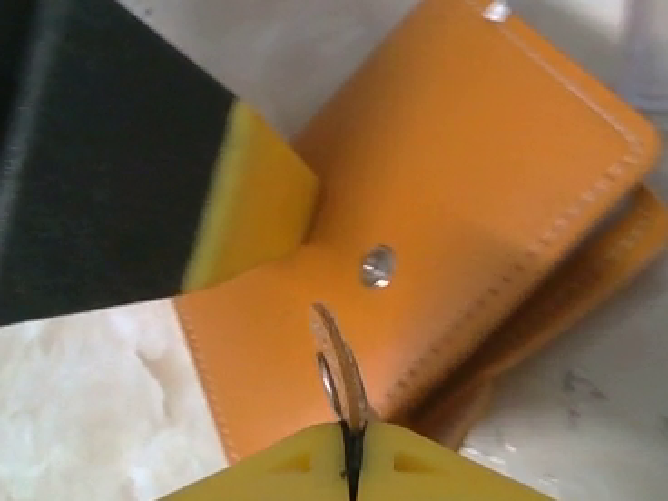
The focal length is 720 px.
What's the distance to the point at (196,287) from the camera position? Answer: Approx. 5.1 inches
Is the distance from the camera to the point at (17,454) greater than the distance to the point at (521,247)? Yes or no? Answer: Yes
distance camera the point at (176,271) Answer: Approx. 5.0 inches
